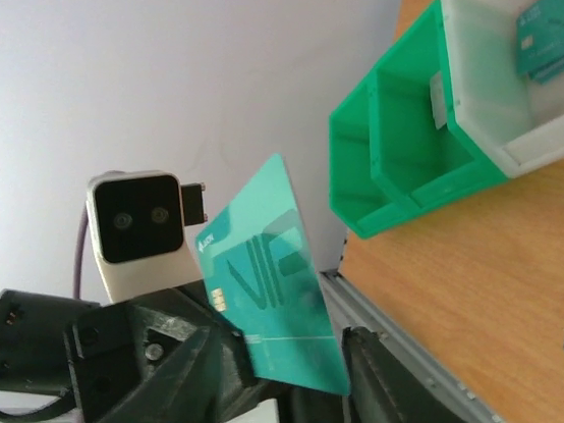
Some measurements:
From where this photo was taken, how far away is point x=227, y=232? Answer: 12.6 cm
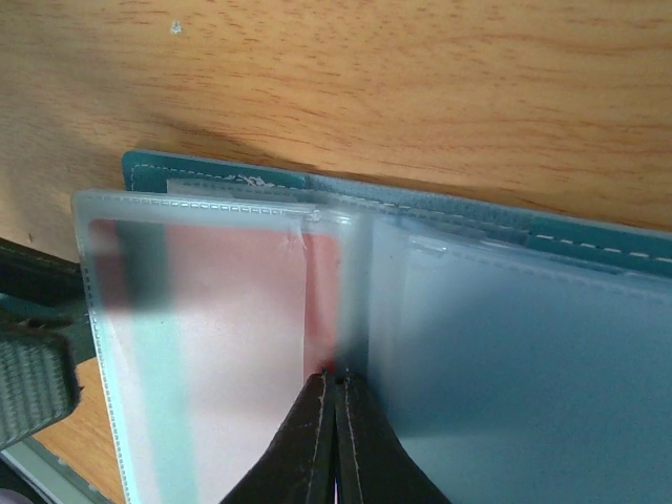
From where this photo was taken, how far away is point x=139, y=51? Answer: 10.1 cm
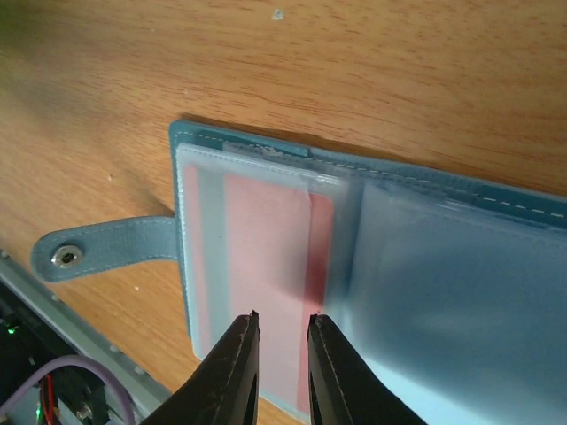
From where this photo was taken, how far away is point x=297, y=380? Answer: 12.0 cm
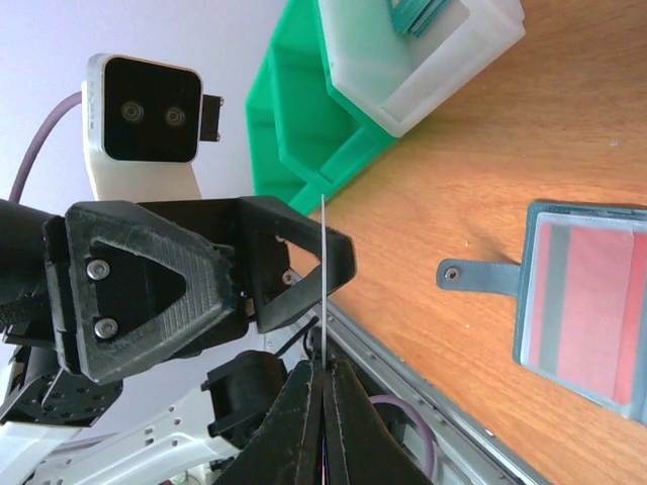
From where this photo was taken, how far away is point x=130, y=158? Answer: 17.5 cm
